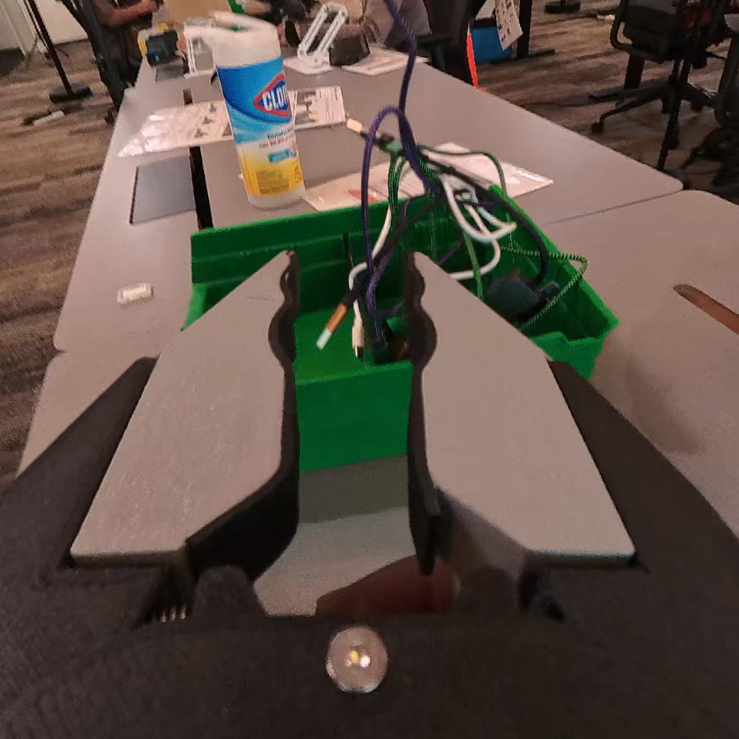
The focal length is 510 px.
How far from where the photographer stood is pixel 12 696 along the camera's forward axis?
54mm

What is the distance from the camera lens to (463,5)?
6.048 ft

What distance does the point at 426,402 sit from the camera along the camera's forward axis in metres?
0.09

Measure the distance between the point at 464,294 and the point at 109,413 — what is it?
7.4cm

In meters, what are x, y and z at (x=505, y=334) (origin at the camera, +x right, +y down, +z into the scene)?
(0.027, -0.008, 0.102)

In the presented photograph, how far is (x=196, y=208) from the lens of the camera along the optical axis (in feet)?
2.39

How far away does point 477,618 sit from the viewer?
0.06 m

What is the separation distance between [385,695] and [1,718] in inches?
1.36

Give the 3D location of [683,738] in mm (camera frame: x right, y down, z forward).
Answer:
(27, 31, 50)

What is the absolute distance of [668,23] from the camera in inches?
85.50

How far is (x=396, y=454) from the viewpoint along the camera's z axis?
1.224ft

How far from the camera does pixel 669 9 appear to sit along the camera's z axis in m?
2.16

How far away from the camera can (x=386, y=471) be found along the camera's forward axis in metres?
0.37

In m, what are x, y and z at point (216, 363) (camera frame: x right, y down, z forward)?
(-0.028, -0.002, 0.093)
